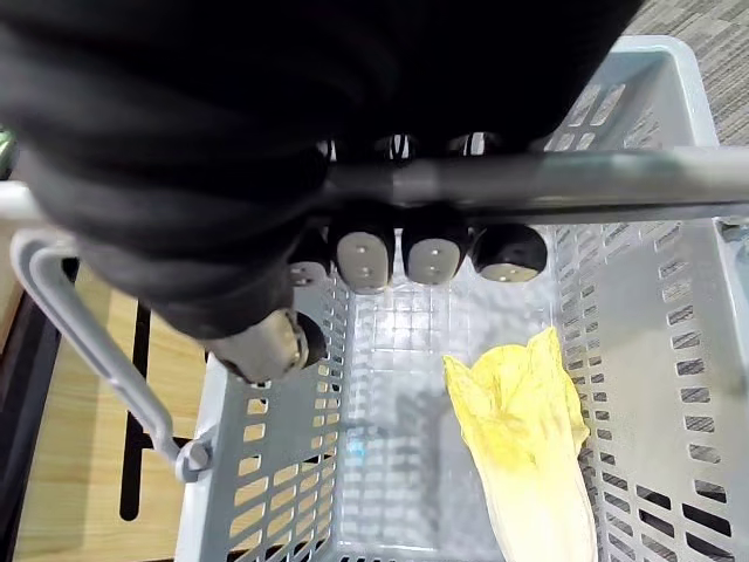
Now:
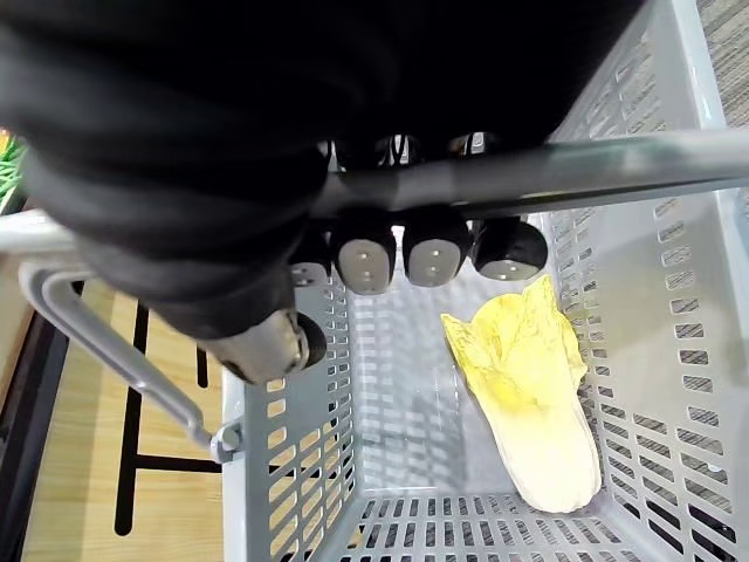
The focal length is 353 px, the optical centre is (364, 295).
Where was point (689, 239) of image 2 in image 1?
out of view
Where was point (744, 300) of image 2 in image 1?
out of view
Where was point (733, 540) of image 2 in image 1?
out of view
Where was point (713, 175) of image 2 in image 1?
moved
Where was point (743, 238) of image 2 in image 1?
out of view
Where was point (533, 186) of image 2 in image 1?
on the gripper
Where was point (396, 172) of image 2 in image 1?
on the gripper
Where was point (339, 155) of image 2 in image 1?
on the gripper
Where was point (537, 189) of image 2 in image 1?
on the gripper
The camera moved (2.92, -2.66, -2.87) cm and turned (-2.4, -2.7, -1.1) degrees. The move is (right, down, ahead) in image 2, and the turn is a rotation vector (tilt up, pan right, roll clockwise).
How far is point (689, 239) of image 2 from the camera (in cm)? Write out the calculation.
Same point in image 1: out of view, so can't triangulate
Estimated depth ≈ 17.3 cm
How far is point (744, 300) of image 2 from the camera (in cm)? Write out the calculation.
Same point in image 1: out of view, so can't triangulate
Estimated depth ≈ 15.2 cm
